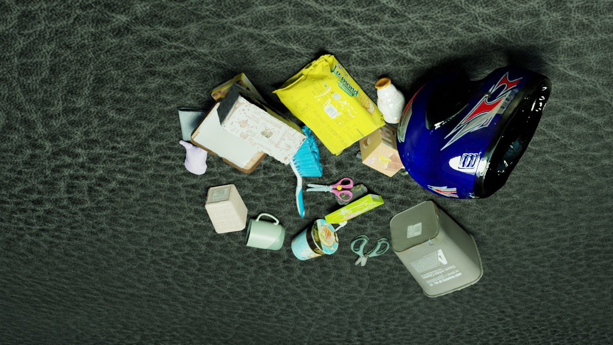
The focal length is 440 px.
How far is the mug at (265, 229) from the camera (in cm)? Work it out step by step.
Edges: (246, 232), (285, 232)
True size parallel to the image plane ≈ 11.7 cm
Size in the image = 285 - 246 = 39 px
Depth = focal length × true size / size in the image = 440 × 11.7 / 39 = 132.0 cm
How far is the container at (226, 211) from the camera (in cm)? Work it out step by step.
Edges: (226, 185), (226, 232)
True size parallel to the image plane ≈ 13.6 cm
Size in the image = 232 - 185 = 47 px
Depth = focal length × true size / size in the image = 440 × 13.6 / 47 = 127.3 cm
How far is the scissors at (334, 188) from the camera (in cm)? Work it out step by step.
Edges: (307, 184), (352, 197)
True size parallel to the image plane ≈ 13.0 cm
Size in the image = √((352 - 307)² + (197 - 184)²) = 47 px
Depth = focal length × true size / size in the image = 440 × 13.0 / 47 = 121.7 cm
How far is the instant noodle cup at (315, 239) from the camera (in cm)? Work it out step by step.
Edges: (291, 241), (338, 241)
True size parallel to the image plane ≈ 14.6 cm
Size in the image = 338 - 291 = 47 px
Depth = focal length × true size / size in the image = 440 × 14.6 / 47 = 136.7 cm
